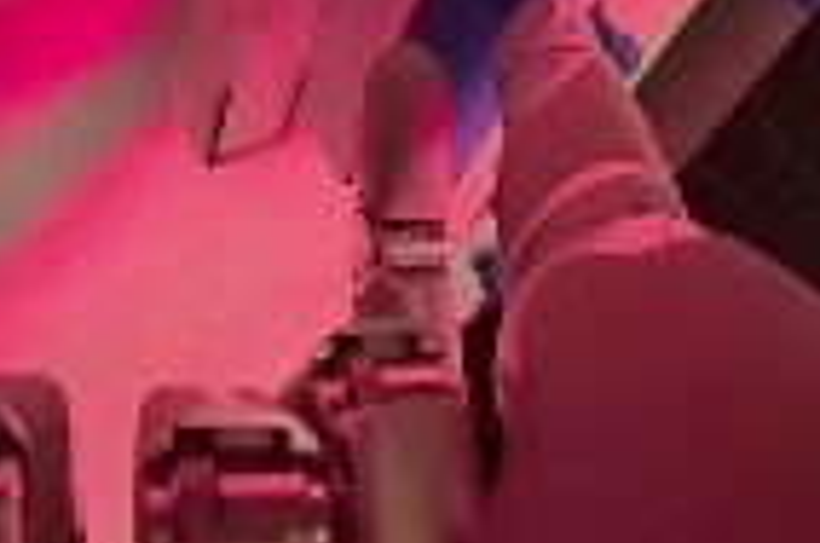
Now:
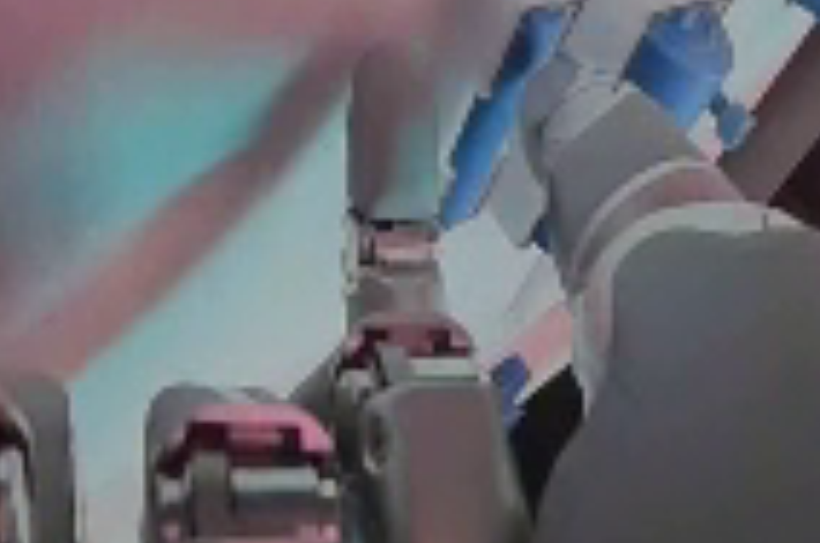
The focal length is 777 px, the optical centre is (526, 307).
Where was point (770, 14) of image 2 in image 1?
out of view
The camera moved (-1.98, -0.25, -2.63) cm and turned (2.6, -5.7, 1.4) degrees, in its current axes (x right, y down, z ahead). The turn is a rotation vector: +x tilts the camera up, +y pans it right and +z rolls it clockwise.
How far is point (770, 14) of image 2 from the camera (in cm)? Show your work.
In image 1: out of view, so can't triangulate
Depth ≈ 25.8 cm
